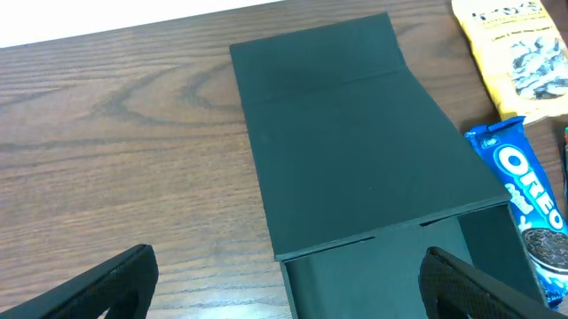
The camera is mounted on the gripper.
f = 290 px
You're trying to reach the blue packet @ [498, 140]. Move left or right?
right
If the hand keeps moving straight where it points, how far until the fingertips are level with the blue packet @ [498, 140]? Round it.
8 inches
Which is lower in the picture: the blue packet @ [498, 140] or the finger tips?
the finger tips
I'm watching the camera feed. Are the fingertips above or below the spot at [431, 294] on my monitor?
above
